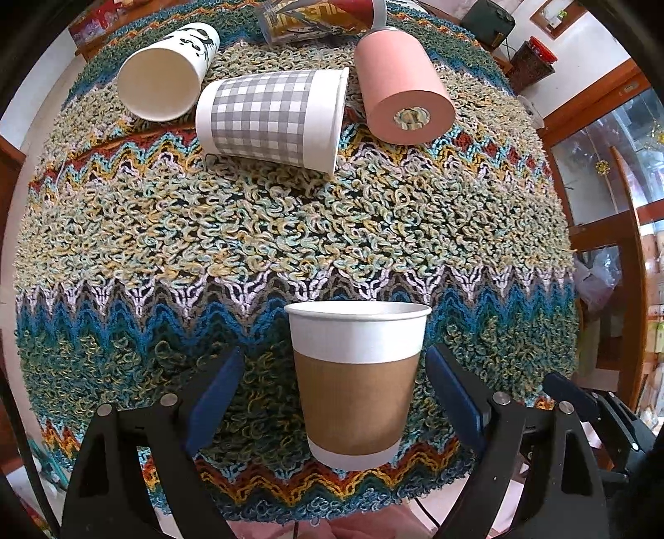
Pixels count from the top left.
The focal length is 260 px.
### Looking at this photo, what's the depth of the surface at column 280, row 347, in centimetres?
15.1

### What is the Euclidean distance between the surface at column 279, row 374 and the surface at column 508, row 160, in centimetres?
29.6

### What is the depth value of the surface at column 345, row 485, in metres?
0.147

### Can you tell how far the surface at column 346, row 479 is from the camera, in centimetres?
14.8

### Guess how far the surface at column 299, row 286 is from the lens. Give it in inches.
6.2

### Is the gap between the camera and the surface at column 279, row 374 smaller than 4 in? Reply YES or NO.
NO

